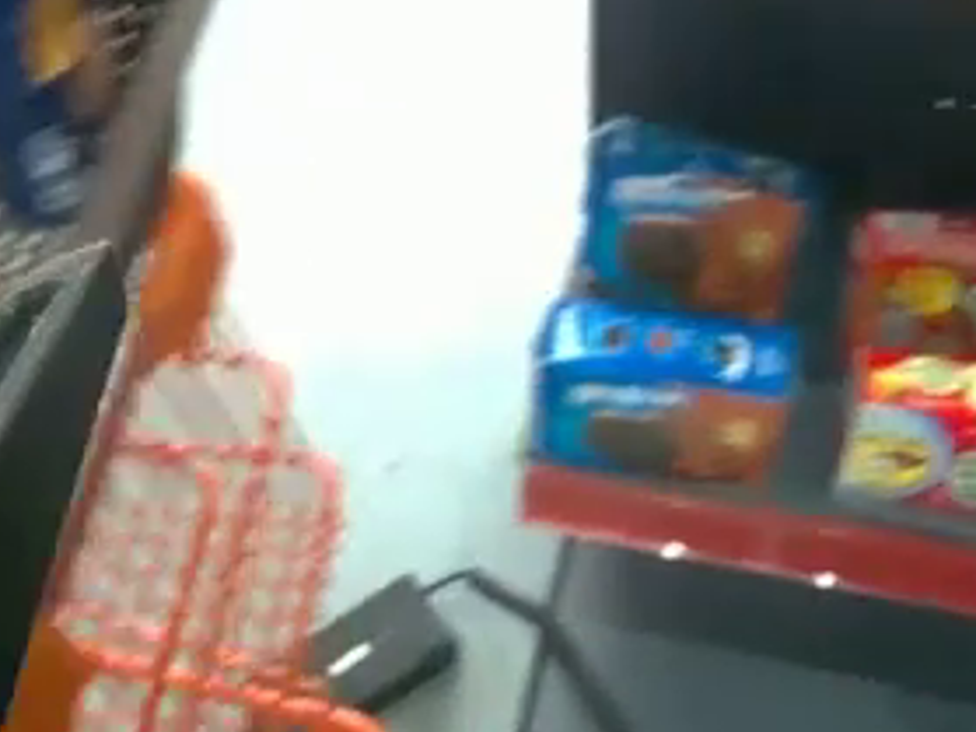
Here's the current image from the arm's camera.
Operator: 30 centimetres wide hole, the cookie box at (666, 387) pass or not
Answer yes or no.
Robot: yes
